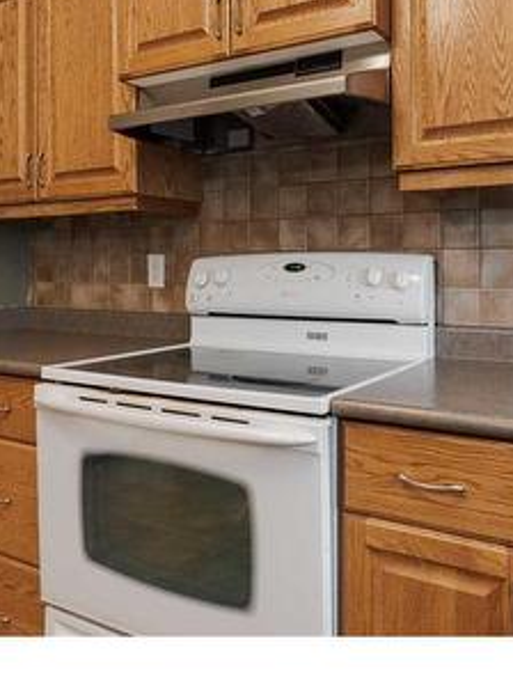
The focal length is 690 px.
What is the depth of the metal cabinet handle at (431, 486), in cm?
115.2
